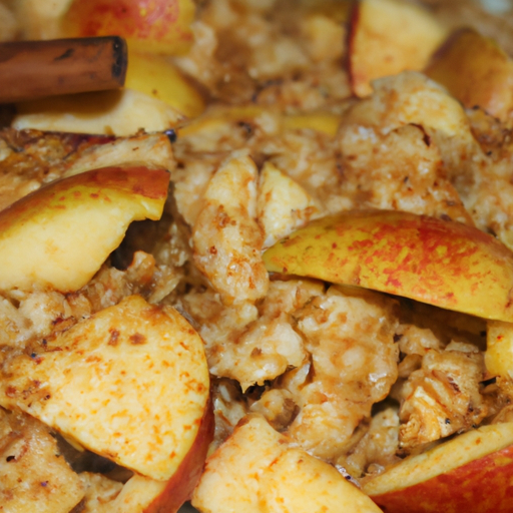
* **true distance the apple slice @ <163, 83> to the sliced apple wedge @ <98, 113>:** 2.0 cm.
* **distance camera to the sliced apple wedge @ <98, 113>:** 23.4 cm.
